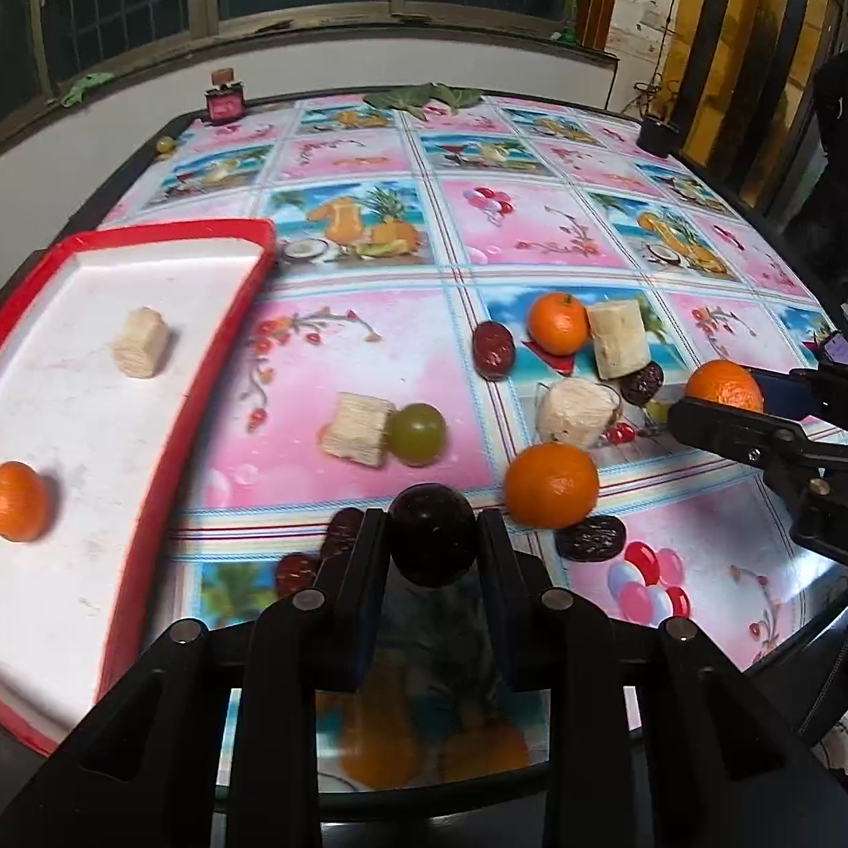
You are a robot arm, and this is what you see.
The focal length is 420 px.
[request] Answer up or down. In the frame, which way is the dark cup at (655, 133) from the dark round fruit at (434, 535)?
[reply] Up
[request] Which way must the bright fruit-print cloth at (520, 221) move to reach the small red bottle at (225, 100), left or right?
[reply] Left
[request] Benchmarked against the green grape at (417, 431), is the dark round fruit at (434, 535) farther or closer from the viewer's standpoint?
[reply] Closer
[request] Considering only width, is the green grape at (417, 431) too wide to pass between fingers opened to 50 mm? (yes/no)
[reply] No
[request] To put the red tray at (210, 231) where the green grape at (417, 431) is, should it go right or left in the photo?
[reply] Right
